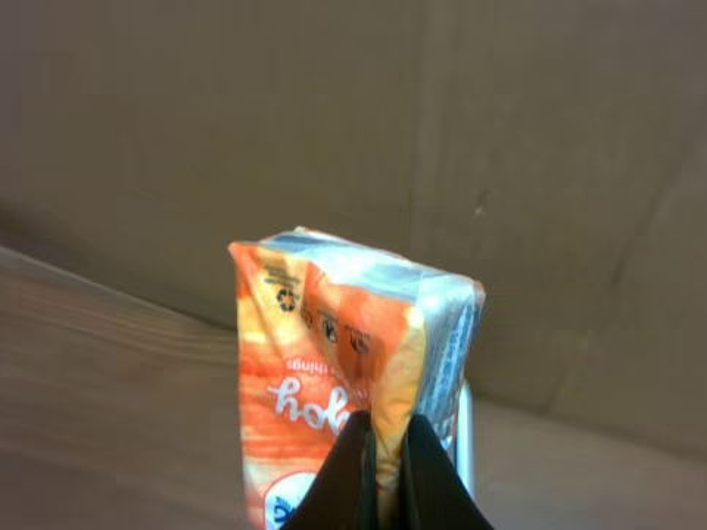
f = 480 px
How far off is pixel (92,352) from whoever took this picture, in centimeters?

About 50.9 centimeters.

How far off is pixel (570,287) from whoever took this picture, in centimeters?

About 32.0 centimeters.

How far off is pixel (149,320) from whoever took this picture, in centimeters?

About 53.4 centimeters.

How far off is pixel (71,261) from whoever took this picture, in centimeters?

About 60.0 centimeters.

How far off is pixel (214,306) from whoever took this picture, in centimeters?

About 53.0 centimeters.

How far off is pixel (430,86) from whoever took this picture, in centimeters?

About 26.1 centimeters.

